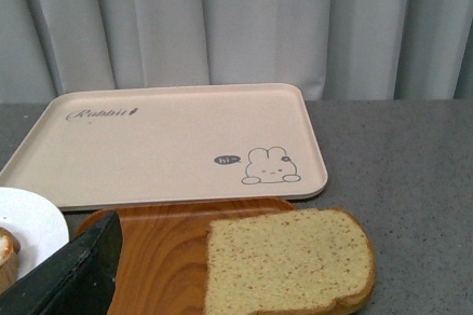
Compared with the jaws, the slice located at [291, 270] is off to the right.
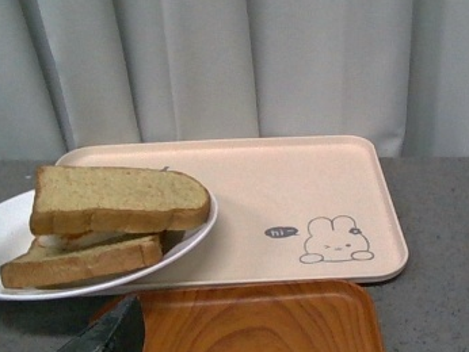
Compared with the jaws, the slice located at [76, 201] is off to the left.
